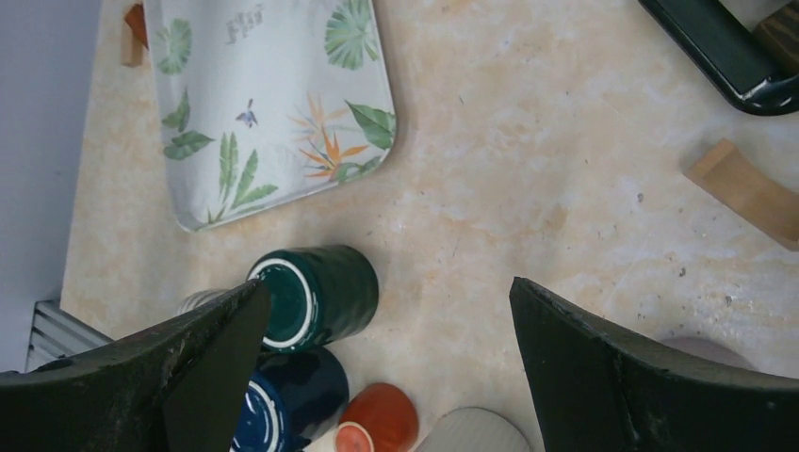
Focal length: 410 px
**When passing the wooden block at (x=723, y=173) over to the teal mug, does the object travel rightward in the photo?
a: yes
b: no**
b: no

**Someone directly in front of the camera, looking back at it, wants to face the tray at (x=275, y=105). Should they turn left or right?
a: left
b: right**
b: right

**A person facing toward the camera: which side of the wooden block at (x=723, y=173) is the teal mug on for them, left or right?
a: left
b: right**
b: right

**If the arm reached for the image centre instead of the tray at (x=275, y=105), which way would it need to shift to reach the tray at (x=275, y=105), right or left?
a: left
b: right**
a: left

